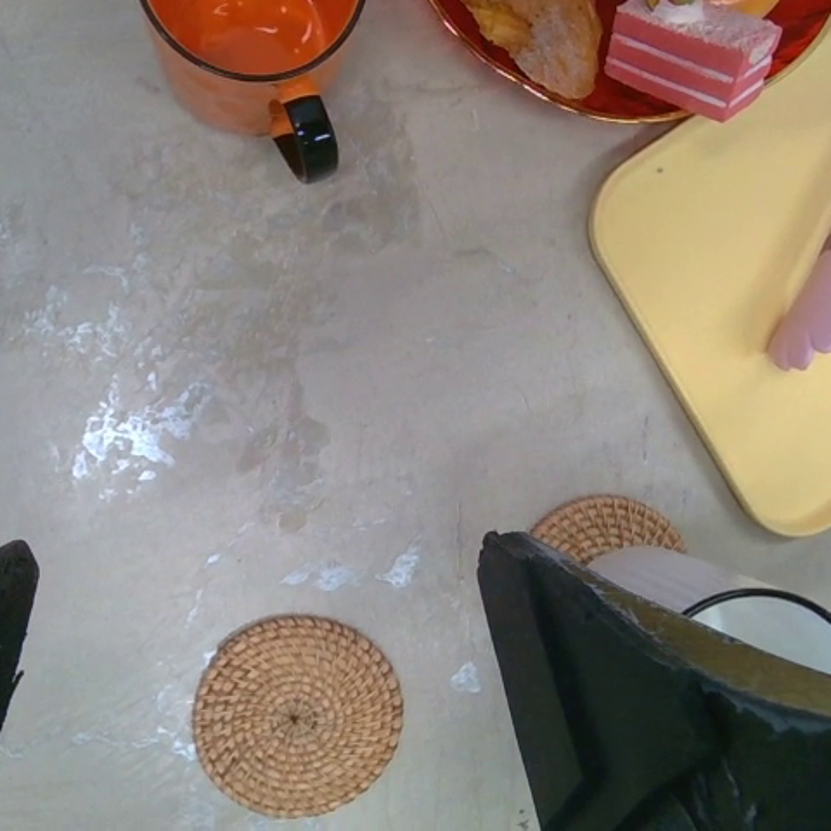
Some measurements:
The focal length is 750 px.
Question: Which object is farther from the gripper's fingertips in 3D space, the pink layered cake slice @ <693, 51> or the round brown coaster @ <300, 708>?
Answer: the pink layered cake slice

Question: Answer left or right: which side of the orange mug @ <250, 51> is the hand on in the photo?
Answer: right

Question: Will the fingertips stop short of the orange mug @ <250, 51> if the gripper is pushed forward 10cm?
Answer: yes

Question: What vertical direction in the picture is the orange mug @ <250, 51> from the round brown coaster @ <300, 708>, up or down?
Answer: up

